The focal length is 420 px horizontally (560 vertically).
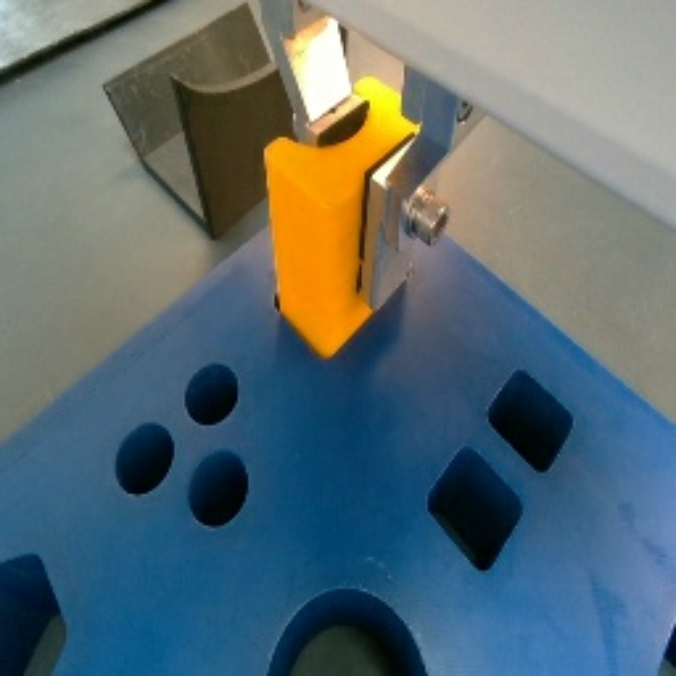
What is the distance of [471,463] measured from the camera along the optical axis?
0.467ft

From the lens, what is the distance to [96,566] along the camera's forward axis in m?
0.12

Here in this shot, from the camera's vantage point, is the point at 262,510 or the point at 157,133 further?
the point at 157,133

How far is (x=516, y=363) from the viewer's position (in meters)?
0.15

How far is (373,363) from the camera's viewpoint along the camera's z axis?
153 mm

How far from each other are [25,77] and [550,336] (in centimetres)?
40.5

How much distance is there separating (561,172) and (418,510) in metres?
0.23

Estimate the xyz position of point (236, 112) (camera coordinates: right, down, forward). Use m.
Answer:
(-0.050, -0.091, 0.219)

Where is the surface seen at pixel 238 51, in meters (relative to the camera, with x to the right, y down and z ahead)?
(-0.068, -0.161, 0.305)

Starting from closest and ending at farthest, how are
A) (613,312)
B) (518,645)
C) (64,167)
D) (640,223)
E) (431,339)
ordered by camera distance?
(518,645), (431,339), (613,312), (640,223), (64,167)

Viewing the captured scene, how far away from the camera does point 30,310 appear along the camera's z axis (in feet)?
0.74

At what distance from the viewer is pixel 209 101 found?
204 millimetres

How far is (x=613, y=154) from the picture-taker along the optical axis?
0.198ft

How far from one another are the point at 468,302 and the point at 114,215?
0.22m

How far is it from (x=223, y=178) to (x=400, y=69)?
0.607ft

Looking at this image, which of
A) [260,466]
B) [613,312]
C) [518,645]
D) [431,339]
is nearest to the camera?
[518,645]

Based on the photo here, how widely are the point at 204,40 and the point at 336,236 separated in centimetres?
23.4

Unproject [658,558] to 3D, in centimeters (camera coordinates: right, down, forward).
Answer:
(9.6, 4.8, 12.0)

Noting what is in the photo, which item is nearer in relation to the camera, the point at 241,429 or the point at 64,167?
the point at 241,429

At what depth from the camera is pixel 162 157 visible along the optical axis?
276 mm

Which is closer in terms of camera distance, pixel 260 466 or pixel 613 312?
pixel 260 466

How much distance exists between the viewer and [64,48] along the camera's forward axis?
35.2 centimetres

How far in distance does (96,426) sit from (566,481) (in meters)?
0.15
